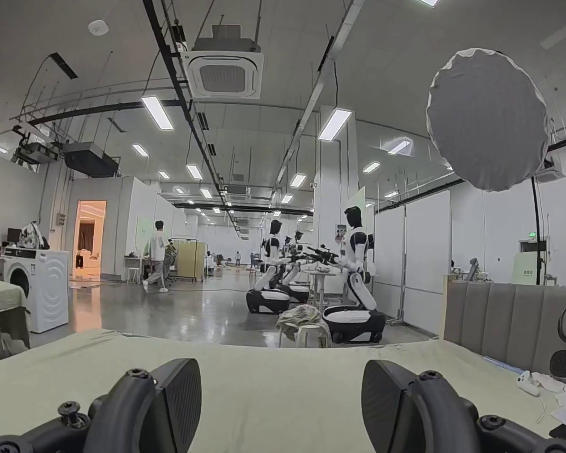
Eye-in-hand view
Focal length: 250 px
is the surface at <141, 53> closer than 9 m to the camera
Yep
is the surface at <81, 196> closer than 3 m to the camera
Nope
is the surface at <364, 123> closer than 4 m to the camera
Nope
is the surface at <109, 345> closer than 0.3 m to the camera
Nope
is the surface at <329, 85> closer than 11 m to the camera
Yep
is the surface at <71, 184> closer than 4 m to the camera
Nope
